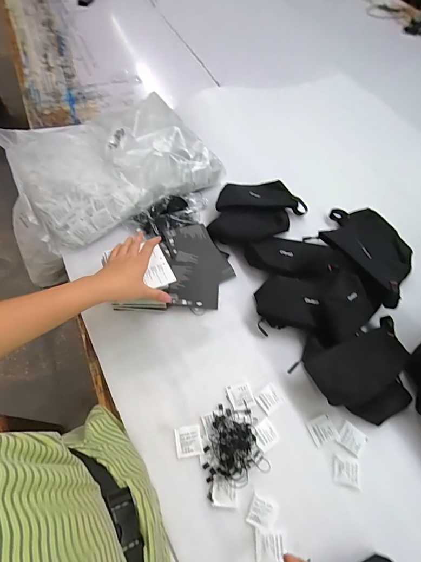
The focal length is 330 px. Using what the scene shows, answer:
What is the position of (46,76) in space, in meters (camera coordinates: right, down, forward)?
(-0.539, -0.671, 1.076)

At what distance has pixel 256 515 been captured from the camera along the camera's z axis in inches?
18.16

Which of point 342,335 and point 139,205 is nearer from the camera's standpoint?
point 342,335

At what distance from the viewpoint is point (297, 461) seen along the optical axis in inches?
19.92

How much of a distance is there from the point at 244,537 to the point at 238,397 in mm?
185

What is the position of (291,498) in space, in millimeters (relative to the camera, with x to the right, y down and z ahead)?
(119, 317, 479)

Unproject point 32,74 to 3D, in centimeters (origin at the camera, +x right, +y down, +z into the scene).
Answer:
(-56.9, -66.1, 104.9)

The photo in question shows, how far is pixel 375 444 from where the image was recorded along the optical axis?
0.529m

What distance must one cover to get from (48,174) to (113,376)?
1.507ft

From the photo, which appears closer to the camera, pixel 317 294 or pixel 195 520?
pixel 195 520

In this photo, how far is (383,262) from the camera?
68.9cm

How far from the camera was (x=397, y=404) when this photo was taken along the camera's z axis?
1.765ft

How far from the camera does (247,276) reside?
0.683m

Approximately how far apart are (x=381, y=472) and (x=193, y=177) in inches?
26.46

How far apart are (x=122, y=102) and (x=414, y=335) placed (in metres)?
1.016

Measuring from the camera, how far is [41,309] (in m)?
0.402

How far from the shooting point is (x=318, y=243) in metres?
0.724

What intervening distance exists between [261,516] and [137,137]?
0.757m

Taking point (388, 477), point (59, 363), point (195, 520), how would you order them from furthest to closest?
point (59, 363) → point (388, 477) → point (195, 520)

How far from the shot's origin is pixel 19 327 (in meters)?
0.387

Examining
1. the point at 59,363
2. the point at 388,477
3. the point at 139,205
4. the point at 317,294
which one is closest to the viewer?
the point at 388,477

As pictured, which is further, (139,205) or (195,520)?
(139,205)

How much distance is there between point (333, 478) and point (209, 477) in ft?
0.619
